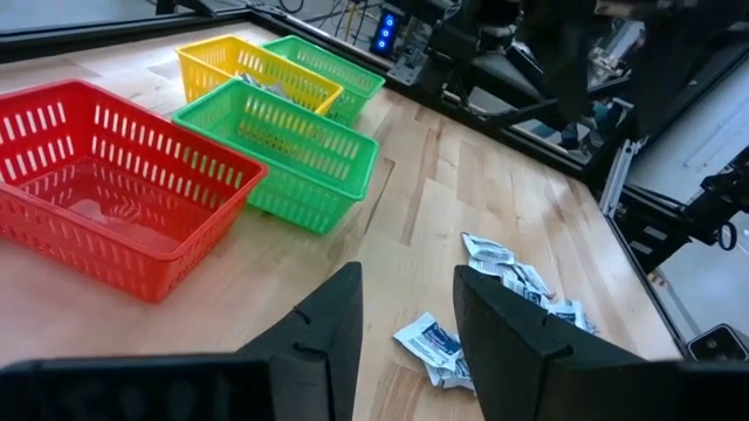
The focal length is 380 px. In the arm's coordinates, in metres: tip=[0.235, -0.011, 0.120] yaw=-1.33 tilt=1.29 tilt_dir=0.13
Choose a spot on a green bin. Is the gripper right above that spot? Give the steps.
Green bin: pixel (318, 156)
Where the gripper would land: below the picture
Error right in the picture ≈ -0.027 m
Error up in the picture ≈ 0.276 m
Picture right, in the arm's axes = (cos(yaw), sin(yaw)) = (cos(-1.33), sin(-1.33)) = (0.238, -0.971)
Picture up, in the arm's axes = (-sin(yaw), cos(yaw)) = (0.971, 0.238)
Move = error right × picture right + error up × picture up = -0.027 × (0.238, -0.971) + 0.276 × (0.971, 0.238) = (0.262, 0.092) m
Target = tip + move = (0.235, -0.011) + (0.262, 0.092) = (0.497, 0.081) m
Distance to move = √(0.262² + 0.092²) = 0.278 m
Lined up (within 0.02 m)? 0.278 ≥ 0.02, so no
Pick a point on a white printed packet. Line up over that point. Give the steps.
White printed packet: pixel (423, 337)
Where the gripper would land: below the picture
Error right in the picture ≈ 0.082 m
Error up in the picture ≈ 0.095 m
Picture right, in the arm's axes = (cos(yaw), sin(yaw)) = (cos(-1.33), sin(-1.33)) = (0.238, -0.971)
Picture up, in the arm's axes = (-sin(yaw), cos(yaw)) = (0.971, 0.238)
Move = error right × picture right + error up × picture up = 0.082 × (0.238, -0.971) + 0.095 × (0.971, 0.238) = (0.112, -0.057) m
Target = tip + move = (0.235, -0.011) + (0.112, -0.057) = (0.347, -0.068) m
Distance to move = √(0.112² + (-0.057)²) = 0.126 m
Already lined up (within 0.02 m)? 0.126 ≥ 0.02, so no
